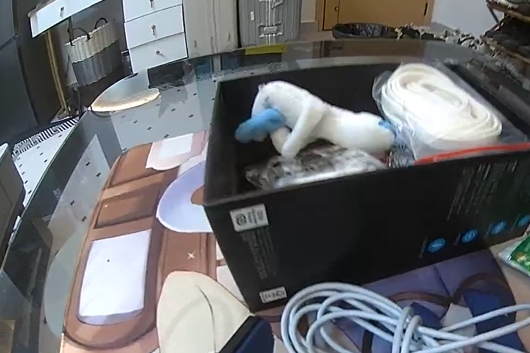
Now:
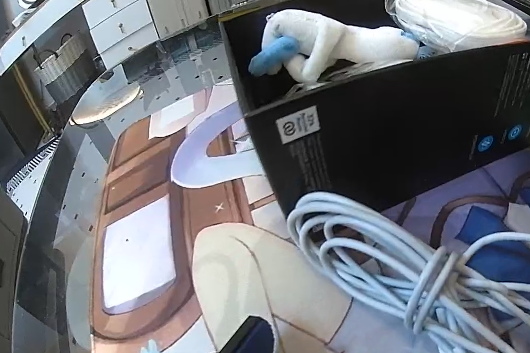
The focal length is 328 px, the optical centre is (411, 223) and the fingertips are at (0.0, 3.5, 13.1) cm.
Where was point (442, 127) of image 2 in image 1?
[390, 230]
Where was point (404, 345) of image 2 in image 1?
out of view
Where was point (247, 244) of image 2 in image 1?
[207, 297]
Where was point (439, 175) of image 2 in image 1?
[386, 269]
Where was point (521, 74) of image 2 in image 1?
[477, 184]
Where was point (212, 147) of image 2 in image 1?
[197, 194]
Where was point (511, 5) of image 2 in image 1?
[492, 102]
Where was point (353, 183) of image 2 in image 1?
[299, 268]
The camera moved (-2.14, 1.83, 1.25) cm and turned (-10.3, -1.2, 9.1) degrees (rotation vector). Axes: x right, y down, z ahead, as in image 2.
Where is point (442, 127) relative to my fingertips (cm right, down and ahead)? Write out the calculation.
In image 1: (390, 230)
Lens distortion: small
Without the rotation = (390, 230) rotated by (10.3, 1.2, -9.1) degrees = (393, 174)
Disparity in x = 393 - 442 = -49 px
Pixels from centre = 393 - 411 = -18 px
Depth = (focal length * move right - pixels from centre * move ahead) / disparity = (328 * (-2.14) - (-18) * 1.25) / (-49) = (-701.92 - (-22.5)) / (-49) = -679.42 / (-49) = 13.9 cm
Right of the camera: about 1.4 cm
Down from the camera: about -4.2 cm
Offset = (right, down, depth) - fingertips = (1.4, -4.2, 13.9) - (0.0, 3.5, 13.1) = (1.4, -7.7, 0.8) cm
If I closed now, would that point be between the fingertips? no
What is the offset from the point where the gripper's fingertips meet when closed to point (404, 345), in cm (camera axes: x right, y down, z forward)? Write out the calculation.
In image 1: out of view, so can't triangulate
Depth by eye: about 12.1 cm
Right of the camera: about -0.3 cm
Down from the camera: about 4.7 cm
Offset = (right, down, depth) - fingertips = (-0.3, 4.7, 12.1) - (0.0, 3.5, 13.1) = (-0.3, 1.2, -1.0) cm
If I closed now, would that point be between the fingertips? yes
